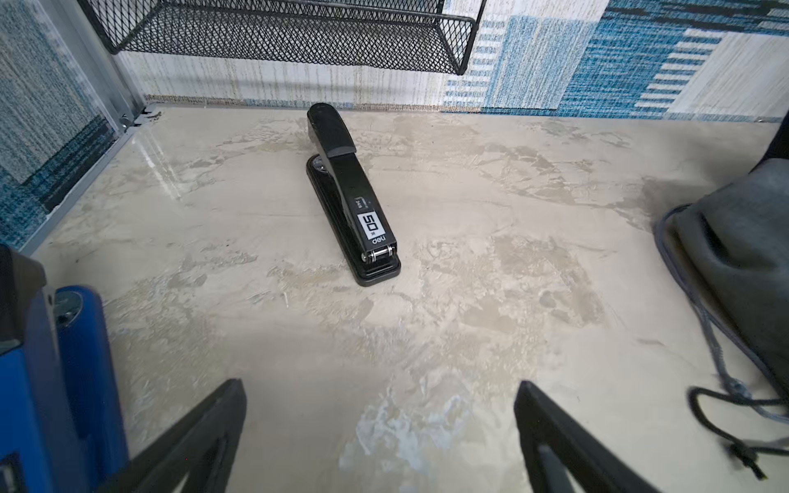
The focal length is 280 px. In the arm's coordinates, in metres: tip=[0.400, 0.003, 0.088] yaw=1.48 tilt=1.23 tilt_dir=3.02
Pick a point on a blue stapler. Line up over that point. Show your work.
Blue stapler: at (64, 363)
Where the gripper would land: (371, 438)
Offset right in the image ≈ -0.164 m
Offset up in the image ≈ 0.028 m
Image right, in the arm's axes = (cos(yaw), sin(yaw)) = (cos(1.48), sin(1.48)) = (0.091, 0.996)
Image up, in the arm's axes = (-sin(yaw), cos(yaw)) = (-0.996, 0.091)
Move = offset right × image right + offset up × image up = -0.164 × (0.091, 0.996) + 0.028 × (-0.996, 0.091) = (-0.043, -0.161) m
Goal = tip + move = (0.400, 0.003) + (-0.043, -0.161) = (0.357, -0.158) m
Distance to move = √((-0.043)² + (-0.161)²) = 0.167 m
Lined up already (within 0.02 m)? 0.167 ≥ 0.02, so no
